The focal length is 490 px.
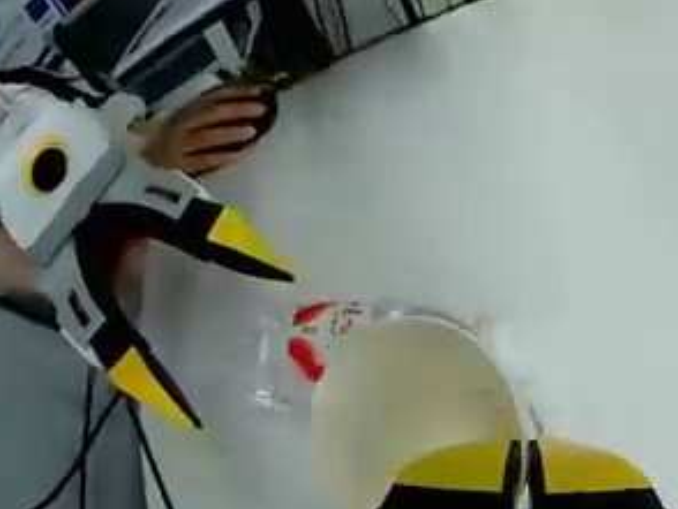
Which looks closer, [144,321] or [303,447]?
[303,447]

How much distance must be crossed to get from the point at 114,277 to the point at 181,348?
0.102 m

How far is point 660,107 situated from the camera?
0.852 feet

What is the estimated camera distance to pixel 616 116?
0.274 metres

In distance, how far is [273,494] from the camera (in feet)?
0.868

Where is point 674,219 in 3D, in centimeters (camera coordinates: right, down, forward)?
(18.1, -1.8, 22.0)

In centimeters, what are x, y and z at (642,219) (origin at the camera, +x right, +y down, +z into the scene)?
(16.5, -1.9, 23.0)

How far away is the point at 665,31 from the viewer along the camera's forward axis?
0.291 metres

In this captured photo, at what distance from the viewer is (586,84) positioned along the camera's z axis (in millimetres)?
300

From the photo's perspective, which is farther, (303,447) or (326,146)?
(326,146)

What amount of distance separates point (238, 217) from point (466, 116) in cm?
19.4

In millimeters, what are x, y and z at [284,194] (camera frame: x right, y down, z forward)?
(-45, -47, 391)

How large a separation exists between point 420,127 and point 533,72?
9.8 centimetres

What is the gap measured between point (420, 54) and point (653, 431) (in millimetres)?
360

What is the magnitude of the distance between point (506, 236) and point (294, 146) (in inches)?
8.66

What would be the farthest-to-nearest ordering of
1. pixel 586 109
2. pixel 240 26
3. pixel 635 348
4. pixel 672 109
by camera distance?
pixel 240 26 → pixel 586 109 → pixel 672 109 → pixel 635 348

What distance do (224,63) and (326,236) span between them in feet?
4.236

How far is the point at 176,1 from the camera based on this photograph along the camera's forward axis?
1.378 ft

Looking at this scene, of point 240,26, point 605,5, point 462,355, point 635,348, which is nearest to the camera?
point 462,355

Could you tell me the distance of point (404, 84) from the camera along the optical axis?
0.394m

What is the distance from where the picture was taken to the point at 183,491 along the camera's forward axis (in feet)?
0.980

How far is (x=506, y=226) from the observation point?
10.80 inches

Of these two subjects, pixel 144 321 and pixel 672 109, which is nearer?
pixel 672 109
